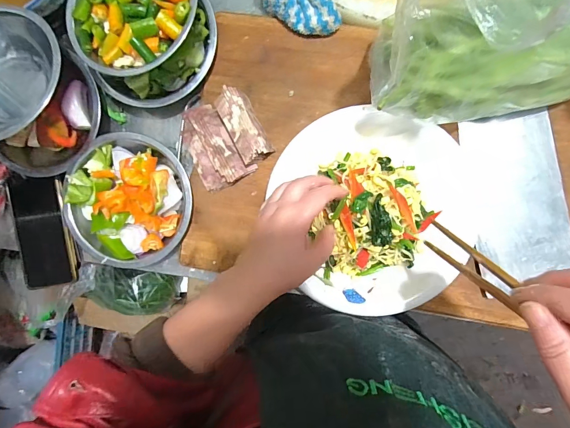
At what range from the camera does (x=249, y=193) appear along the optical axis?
0.435 m

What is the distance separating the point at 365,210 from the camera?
1.145 ft

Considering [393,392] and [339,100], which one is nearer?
[393,392]

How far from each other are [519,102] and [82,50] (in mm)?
477

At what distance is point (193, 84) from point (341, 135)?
0.197m

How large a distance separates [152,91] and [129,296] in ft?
2.017

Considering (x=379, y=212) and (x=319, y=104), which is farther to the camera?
(x=319, y=104)

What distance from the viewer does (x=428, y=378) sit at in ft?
0.834

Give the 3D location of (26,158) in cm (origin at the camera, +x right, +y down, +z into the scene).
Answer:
(-36.6, -7.9, 46.9)

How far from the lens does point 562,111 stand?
0.391 m

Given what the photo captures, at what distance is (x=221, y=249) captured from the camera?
440 millimetres

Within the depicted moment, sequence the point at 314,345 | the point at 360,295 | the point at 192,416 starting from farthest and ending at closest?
the point at 360,295, the point at 314,345, the point at 192,416

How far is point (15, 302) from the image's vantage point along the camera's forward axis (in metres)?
0.928

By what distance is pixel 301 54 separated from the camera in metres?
0.415

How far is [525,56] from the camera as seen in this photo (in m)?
0.275

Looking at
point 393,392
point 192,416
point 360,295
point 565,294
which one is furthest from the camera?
point 360,295

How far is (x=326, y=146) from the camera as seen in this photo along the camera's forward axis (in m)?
0.396

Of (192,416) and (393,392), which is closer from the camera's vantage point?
(393,392)

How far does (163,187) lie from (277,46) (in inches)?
9.01

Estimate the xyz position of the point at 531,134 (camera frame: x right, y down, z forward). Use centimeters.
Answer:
(29.6, -9.6, 39.9)

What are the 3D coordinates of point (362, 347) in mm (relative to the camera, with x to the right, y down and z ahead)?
(66, 114, 282)

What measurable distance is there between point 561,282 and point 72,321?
1267mm

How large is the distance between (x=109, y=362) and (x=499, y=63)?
0.403 metres
